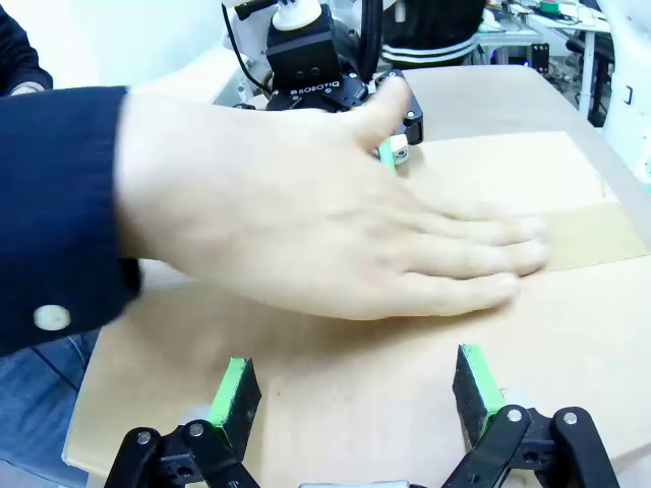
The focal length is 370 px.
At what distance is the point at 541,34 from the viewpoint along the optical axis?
3.934ft

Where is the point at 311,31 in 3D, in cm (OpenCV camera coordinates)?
(-1.0, -15.9, 23.6)

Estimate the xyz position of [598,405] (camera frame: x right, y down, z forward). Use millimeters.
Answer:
(110, 63, 110)

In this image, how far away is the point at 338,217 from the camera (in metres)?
0.144

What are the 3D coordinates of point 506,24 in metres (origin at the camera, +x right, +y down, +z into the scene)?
(0.817, -1.015, 1.308)

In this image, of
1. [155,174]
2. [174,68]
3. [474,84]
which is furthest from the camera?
[174,68]

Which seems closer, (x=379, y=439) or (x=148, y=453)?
(x=148, y=453)

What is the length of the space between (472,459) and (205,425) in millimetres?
73

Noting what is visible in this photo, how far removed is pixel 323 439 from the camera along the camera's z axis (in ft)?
0.440

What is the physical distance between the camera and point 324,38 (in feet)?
0.762

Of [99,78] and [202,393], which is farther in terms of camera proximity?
[99,78]

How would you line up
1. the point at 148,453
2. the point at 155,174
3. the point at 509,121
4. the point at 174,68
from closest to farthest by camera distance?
the point at 148,453 → the point at 155,174 → the point at 509,121 → the point at 174,68

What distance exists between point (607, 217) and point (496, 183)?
8.1cm

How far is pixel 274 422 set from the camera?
0.472 feet

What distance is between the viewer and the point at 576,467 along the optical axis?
0.205ft

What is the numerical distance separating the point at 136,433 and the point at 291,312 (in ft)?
0.370

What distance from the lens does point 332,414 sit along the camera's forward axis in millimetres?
141

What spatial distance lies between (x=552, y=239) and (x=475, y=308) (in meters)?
0.072

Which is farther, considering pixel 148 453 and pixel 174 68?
pixel 174 68

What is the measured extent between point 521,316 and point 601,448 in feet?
0.331

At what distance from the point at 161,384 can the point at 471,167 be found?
239mm

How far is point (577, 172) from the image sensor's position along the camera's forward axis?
0.220 meters

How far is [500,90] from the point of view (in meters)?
0.539
